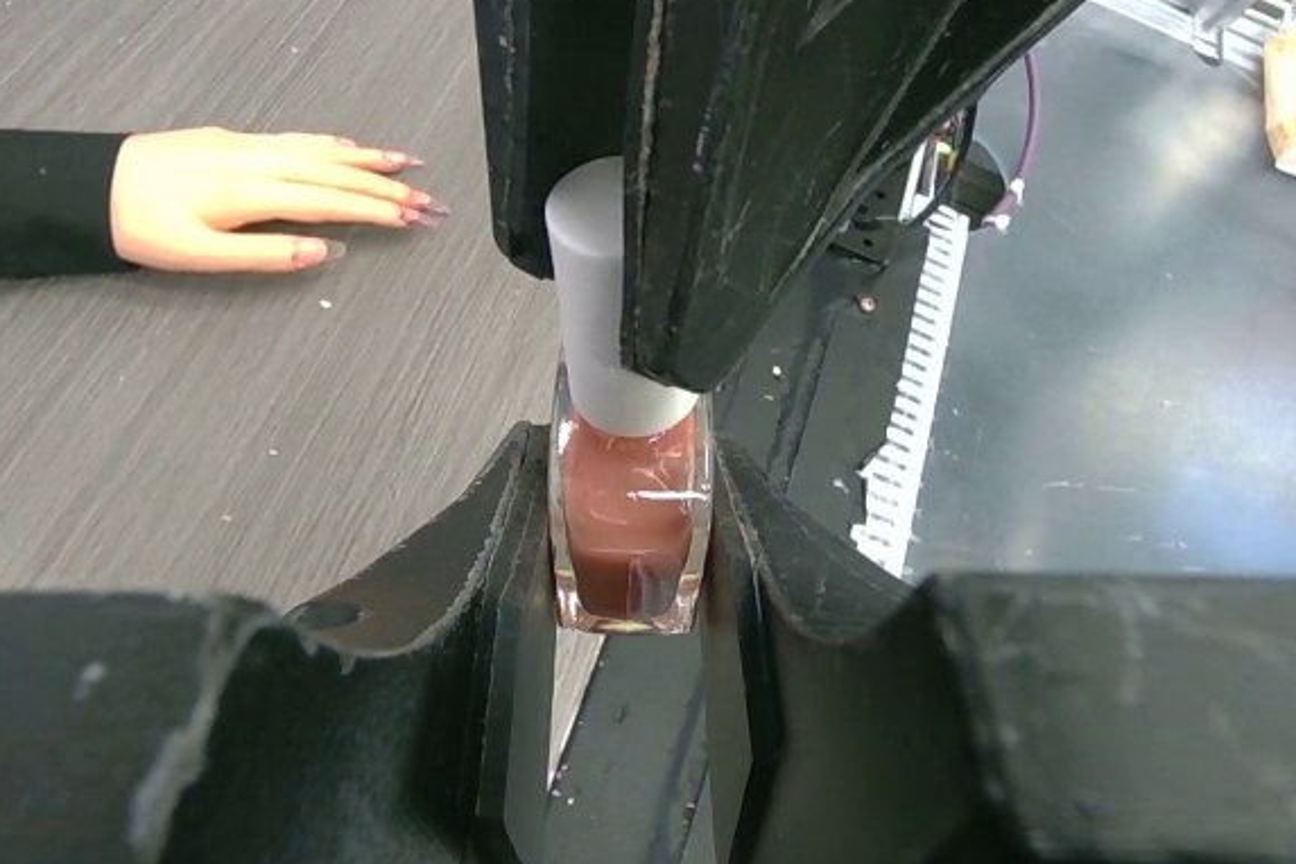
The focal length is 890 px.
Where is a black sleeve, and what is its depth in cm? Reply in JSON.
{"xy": [14, 202], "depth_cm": 38.3}
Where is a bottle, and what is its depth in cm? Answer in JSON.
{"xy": [632, 451], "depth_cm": 10.6}
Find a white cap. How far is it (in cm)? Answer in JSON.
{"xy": [616, 401], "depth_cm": 10.1}
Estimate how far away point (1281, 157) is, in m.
0.655
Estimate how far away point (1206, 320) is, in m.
0.575
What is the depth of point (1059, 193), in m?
0.600
